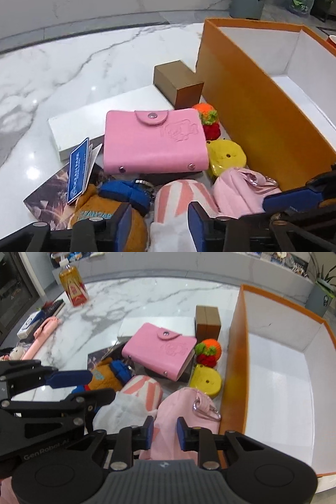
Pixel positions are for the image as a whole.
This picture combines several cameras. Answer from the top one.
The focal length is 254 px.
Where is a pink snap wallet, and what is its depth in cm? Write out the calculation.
Pixel: (155, 140)
Endpoints: (103, 142), (206, 140)
Size in pixels = √((206 - 103)² + (142 - 140)²) = 103 px
True size ≈ 9.9 cm
Depth = focal length · true size / size in pixels = 254 · 9.9 / 103 = 24.4 cm
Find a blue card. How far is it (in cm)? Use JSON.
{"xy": [78, 171], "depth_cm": 22.4}
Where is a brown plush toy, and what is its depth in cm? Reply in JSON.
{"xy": [105, 209], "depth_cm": 18.8}
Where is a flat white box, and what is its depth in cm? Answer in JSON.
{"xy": [91, 122], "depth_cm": 28.8}
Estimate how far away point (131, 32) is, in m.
0.503
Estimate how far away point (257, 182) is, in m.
0.226
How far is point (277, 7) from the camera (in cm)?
183.4
